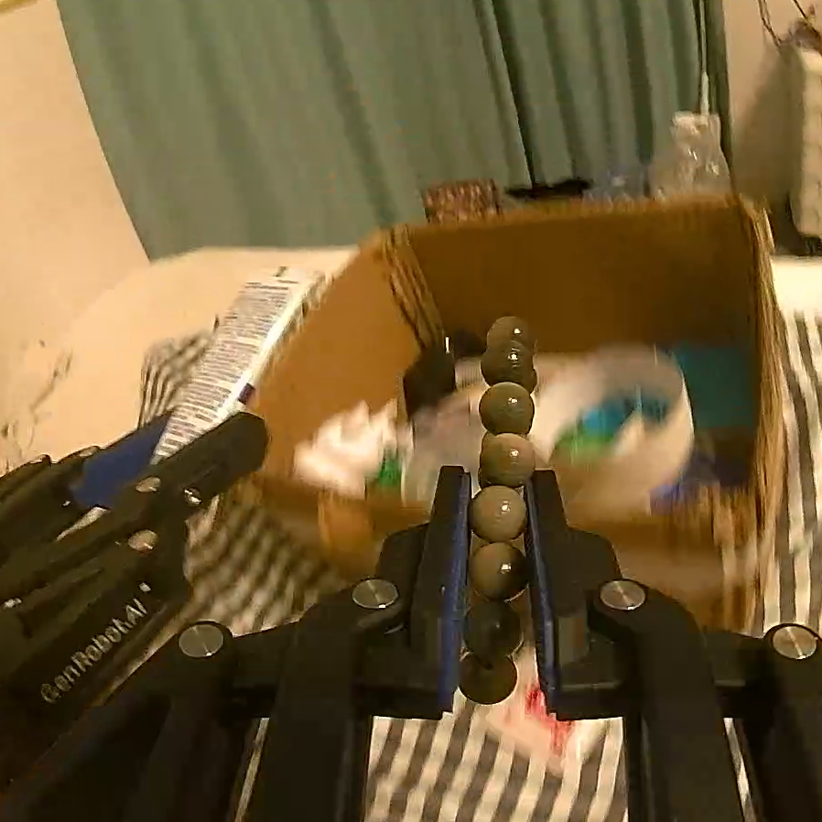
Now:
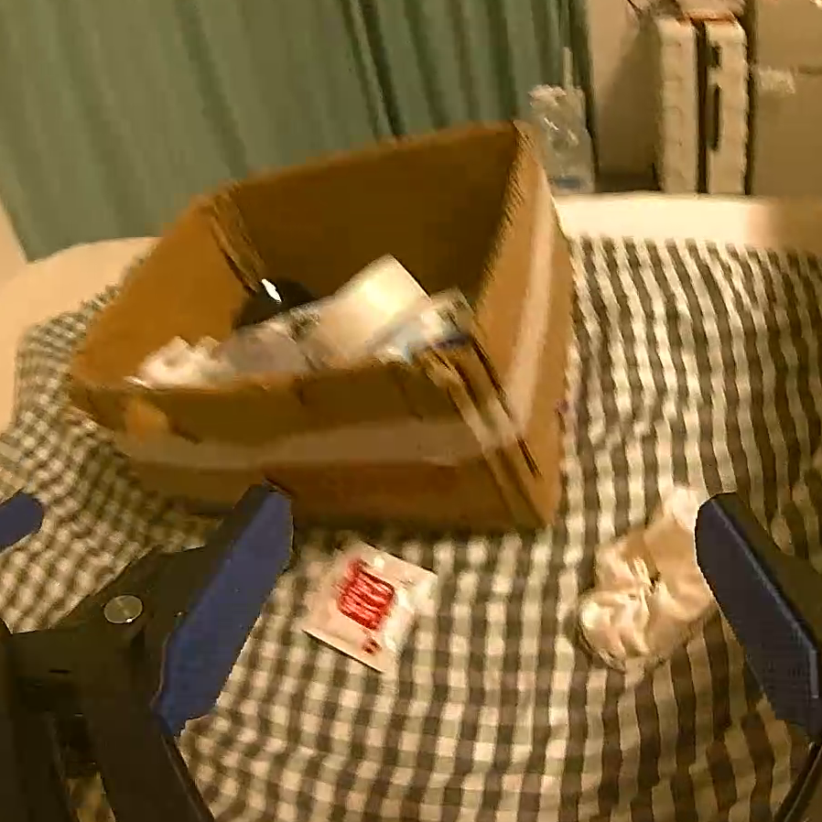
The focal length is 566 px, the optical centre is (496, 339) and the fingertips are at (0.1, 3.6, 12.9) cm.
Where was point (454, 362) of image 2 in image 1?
[733, 511]
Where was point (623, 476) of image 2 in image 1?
[819, 584]
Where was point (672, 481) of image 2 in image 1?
out of view
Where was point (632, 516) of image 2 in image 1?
out of view
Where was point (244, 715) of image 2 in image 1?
[410, 805]
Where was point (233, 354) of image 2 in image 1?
[419, 428]
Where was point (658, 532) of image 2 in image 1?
out of view
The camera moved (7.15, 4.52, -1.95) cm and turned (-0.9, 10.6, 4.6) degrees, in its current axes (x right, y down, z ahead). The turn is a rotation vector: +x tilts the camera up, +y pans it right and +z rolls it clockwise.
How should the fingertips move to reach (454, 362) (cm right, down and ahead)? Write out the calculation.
In image 1: (733, 511)
Lens distortion: too large to triangulate
Depth by eye ≈ 21.9 cm
Right of the camera = (x − centre x) × depth / focal length = (454 − 496) × 21.9 / 566 = -1.6 cm
Down from the camera = (y − centre y) × depth / focal length = (362 − 339) × 21.9 / 566 = 0.9 cm
Offset = (right, down, depth) − fingertips = (-1.6, 0.9, 21.9) − (0.1, 3.6, 12.9) = (-1.7, -2.7, 9.0) cm
Between the fingers? no
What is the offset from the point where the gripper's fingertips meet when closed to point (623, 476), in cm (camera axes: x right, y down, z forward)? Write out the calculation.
In image 1: (819, 584)
Lens distortion: too large to triangulate
Depth by eye ≈ 32.3 cm
Right of the camera ≈ 7.6 cm
Down from the camera ≈ 8.1 cm
Offset = (right, down, depth) − fingertips = (7.6, 8.1, 32.3) − (0.1, 3.6, 12.9) = (7.5, 4.5, 19.4) cm
Between the fingers? no
